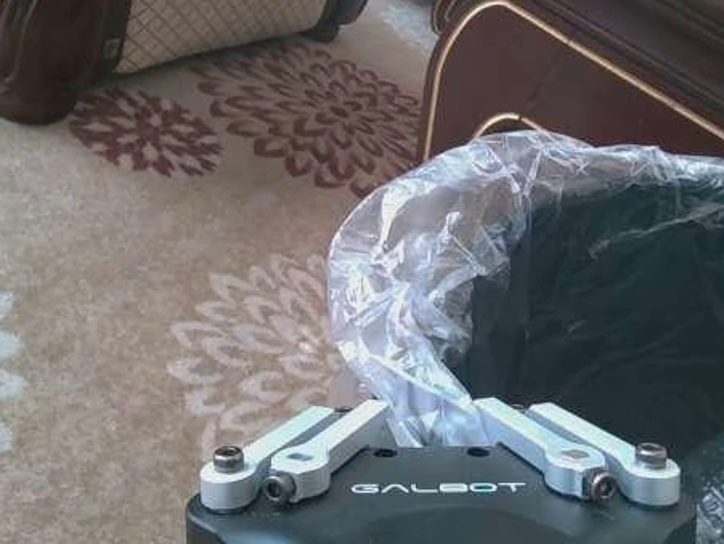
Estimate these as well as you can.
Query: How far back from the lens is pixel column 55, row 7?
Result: approximately 71.9 centimeters
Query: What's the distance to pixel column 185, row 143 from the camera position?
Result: approximately 94.0 centimeters
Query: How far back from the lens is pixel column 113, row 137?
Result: approximately 88.0 centimeters
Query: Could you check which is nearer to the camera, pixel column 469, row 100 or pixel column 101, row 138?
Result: pixel column 469, row 100
